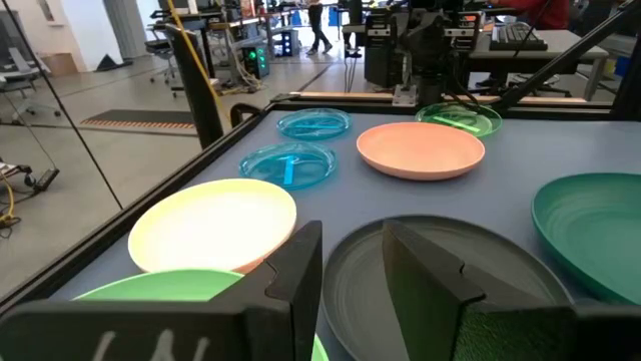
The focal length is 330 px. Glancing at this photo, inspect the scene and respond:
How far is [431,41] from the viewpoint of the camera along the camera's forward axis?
0.515m

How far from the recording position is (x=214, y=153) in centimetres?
56.7

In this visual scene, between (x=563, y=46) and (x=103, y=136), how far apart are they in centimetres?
361.5

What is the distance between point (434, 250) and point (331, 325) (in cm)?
20.7

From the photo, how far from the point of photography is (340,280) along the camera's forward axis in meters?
0.314

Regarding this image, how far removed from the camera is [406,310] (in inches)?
3.39

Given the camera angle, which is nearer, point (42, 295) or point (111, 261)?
point (42, 295)

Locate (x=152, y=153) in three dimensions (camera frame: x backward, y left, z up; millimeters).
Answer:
(-2748, 1451, 255)

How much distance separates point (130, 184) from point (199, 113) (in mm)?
1034

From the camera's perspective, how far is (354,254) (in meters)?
0.345

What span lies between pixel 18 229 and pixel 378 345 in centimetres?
249.6

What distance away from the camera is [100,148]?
2913 mm

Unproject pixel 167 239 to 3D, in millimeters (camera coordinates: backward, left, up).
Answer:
(-376, 181, -64)

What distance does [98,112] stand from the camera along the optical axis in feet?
12.560

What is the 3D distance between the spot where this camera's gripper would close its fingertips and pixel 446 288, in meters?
0.048

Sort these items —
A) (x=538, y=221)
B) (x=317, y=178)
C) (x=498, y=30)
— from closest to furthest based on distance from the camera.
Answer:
(x=538, y=221) < (x=317, y=178) < (x=498, y=30)

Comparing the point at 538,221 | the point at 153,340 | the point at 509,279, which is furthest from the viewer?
the point at 538,221

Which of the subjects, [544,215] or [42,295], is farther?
[544,215]

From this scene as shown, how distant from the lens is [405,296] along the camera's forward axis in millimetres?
87

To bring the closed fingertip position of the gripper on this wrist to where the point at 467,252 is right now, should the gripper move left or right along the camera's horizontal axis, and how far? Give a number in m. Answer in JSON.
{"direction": "right", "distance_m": 0.140}

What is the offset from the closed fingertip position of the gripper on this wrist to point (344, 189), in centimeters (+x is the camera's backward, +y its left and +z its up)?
(-35.1, -1.9, 1.2)

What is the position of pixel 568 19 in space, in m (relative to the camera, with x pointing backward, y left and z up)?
(-2.876, -2.200, 1.473)

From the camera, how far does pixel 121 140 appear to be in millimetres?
3053

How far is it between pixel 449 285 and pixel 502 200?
1.344ft

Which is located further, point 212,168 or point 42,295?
point 212,168

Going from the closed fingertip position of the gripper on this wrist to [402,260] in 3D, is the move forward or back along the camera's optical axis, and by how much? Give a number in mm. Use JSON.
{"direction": "back", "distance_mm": 21}

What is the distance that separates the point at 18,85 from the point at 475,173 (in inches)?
189.24
